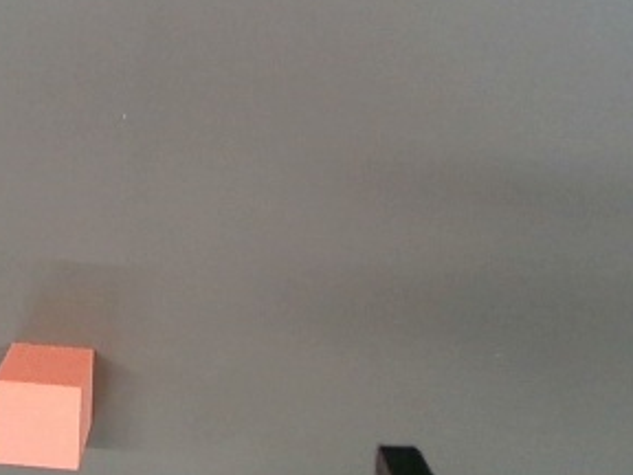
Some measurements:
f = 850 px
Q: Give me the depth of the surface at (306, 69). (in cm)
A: About 56.6 centimeters
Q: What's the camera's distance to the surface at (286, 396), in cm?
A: About 64.6 centimeters
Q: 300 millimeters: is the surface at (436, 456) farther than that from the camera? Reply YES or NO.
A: YES
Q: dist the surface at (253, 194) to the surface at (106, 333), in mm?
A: About 149 millimeters
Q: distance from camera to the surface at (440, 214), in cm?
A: About 61.2 centimeters
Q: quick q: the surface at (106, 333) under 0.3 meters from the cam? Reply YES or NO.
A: NO
